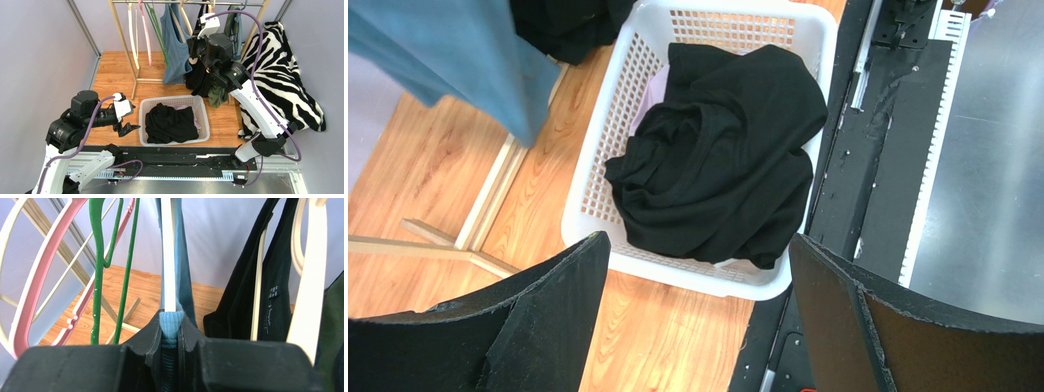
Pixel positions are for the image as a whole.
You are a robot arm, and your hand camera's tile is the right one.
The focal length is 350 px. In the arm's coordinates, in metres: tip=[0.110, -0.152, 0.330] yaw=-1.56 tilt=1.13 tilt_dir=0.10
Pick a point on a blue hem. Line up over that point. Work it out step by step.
Blue hem: at (462, 57)
Spot straight below the gripper: (743, 273)
Error right in the picture ≈ -0.298 m
Error up in the picture ≈ 0.228 m
Picture right, in the arm's axes = (cos(yaw), sin(yaw)) = (cos(-1.56), sin(-1.56)) = (0.011, -1.000)
Picture up, in the arm's axes = (-sin(yaw), cos(yaw)) = (1.000, 0.011)
Move = error right · picture right + error up · picture up = -0.298 · (0.011, -1.000) + 0.228 · (1.000, 0.011) = (0.225, 0.301) m
New position = tip + move = (0.110, -0.152) + (0.225, 0.301) = (0.335, 0.149) m
Length of the move = √(0.225² + 0.301²) = 0.376 m
Lined up already (within 0.02 m)? 0.376 ≥ 0.02, so no
